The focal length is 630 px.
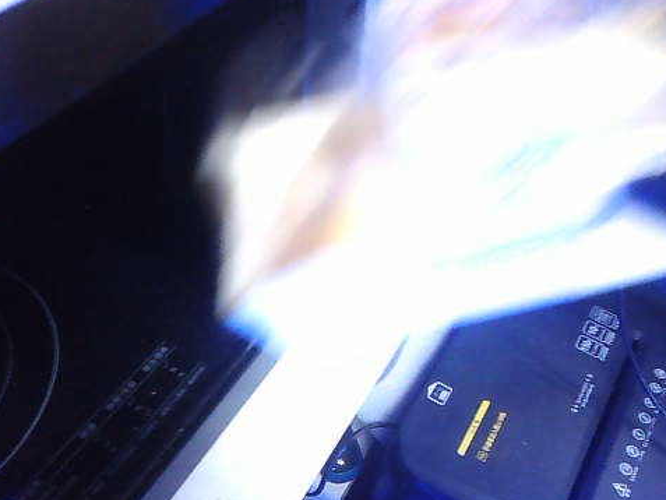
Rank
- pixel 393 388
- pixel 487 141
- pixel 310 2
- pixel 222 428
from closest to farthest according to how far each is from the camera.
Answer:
pixel 487 141, pixel 310 2, pixel 222 428, pixel 393 388

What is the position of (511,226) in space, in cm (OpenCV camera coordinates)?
(4.2, -0.5, 14.9)

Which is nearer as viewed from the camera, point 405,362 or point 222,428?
point 222,428

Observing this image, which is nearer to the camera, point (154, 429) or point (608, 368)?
point (154, 429)

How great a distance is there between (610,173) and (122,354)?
24.8 cm

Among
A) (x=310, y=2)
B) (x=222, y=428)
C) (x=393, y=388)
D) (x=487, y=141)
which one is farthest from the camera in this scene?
(x=393, y=388)

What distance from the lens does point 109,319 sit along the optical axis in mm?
325

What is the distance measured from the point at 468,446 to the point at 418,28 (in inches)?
20.59

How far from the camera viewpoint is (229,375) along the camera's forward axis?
30.9 cm

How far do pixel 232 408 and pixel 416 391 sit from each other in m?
0.358

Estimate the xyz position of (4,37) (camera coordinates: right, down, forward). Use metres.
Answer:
(-0.059, -0.038, 0.117)

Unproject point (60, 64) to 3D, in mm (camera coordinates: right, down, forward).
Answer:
(-56, -38, 132)

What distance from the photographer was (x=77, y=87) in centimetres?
14.0

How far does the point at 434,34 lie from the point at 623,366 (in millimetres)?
623

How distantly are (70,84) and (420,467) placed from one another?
524 mm

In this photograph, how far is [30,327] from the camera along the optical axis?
1.047ft

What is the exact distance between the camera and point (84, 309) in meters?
0.328

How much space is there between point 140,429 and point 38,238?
0.136 meters

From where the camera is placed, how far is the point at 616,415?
2.071 feet

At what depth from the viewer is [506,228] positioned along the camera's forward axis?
14.9 centimetres

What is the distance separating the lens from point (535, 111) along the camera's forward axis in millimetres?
132

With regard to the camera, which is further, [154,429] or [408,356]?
[408,356]

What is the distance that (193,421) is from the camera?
0.292 m
